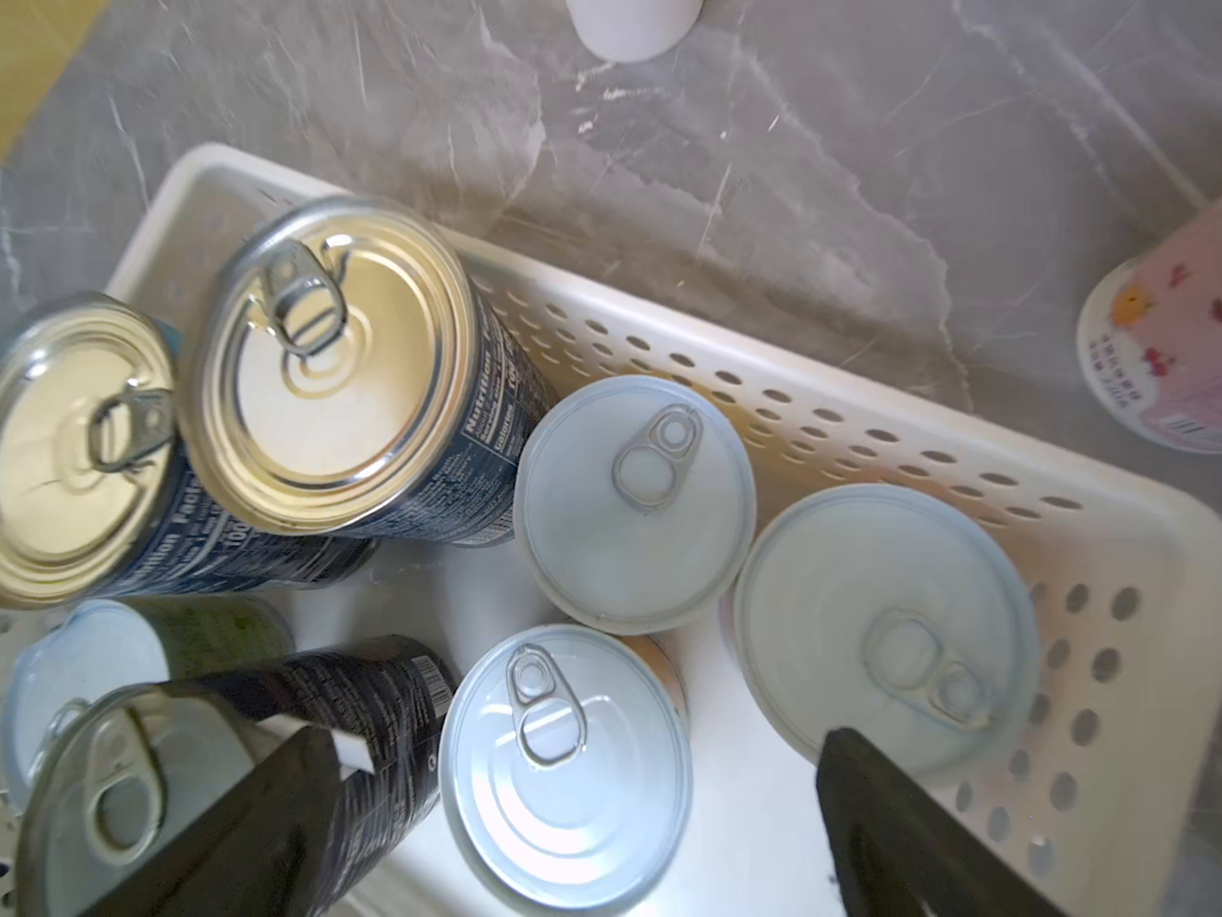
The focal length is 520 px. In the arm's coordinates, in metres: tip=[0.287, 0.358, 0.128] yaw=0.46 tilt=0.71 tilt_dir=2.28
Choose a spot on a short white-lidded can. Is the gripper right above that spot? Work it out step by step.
Short white-lidded can: pixel (564, 763)
Going straight down, the gripper lands at: (611, 693)
Error right in the image ≈ -0.014 m
Error up in the image ≈ -0.019 m
Image right, in the arm's axes = (cos(yaw), sin(yaw)) = (cos(0.46), sin(0.46)) = (0.896, 0.444)
Image up, in the arm's axes = (-sin(yaw), cos(yaw)) = (-0.444, 0.896)
Move = error right · image right + error up · image up = -0.014 · (0.896, 0.444) + (-0.019) · (-0.444, 0.896) = (-0.004, -0.023) m
Goal = tip + move = (0.287, 0.358) + (-0.004, -0.023) = (0.283, 0.335) m
Distance to move = √((-0.004)² + (-0.023)²) = 0.023 m
Lined up (within 0.02 m)? 0.023 ≥ 0.02, so no
